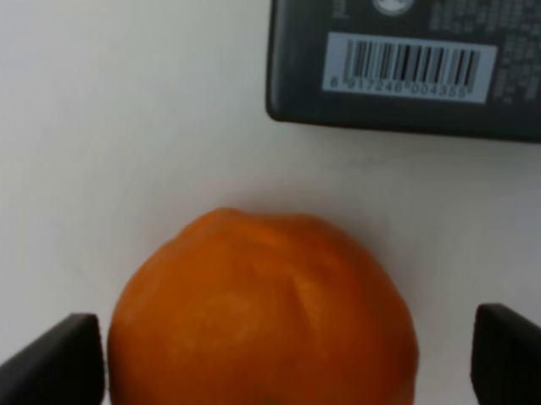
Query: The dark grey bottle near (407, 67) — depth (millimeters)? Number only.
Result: 120
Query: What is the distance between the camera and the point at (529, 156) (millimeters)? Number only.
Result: 160
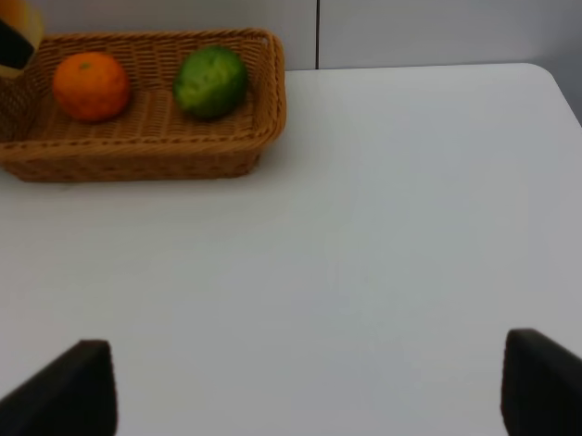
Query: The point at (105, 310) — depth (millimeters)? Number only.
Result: 445
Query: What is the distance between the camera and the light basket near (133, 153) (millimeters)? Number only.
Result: 483
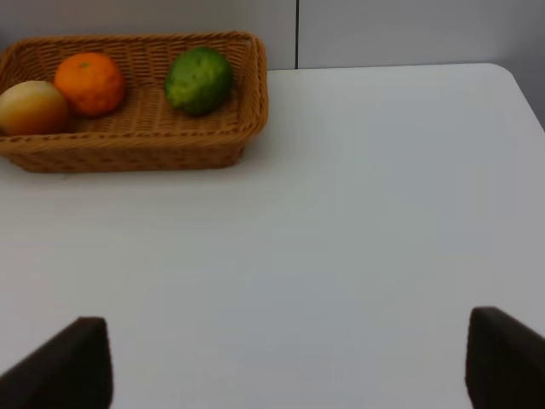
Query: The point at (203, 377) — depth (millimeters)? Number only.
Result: 390
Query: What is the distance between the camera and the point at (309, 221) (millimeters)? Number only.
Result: 500
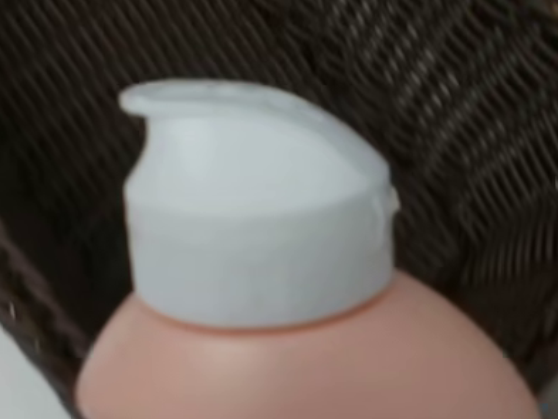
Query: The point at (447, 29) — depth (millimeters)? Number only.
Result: 330
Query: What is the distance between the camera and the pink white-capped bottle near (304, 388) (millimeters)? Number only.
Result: 81
